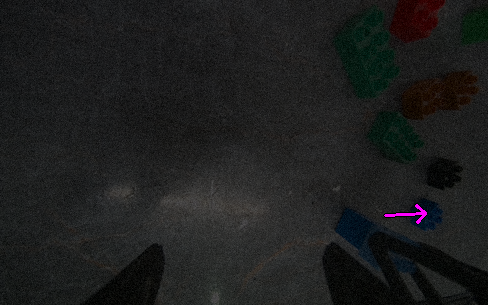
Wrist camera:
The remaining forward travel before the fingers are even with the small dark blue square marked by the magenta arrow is 12.5 cm.
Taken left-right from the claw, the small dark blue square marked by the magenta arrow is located 27.2 cm right.
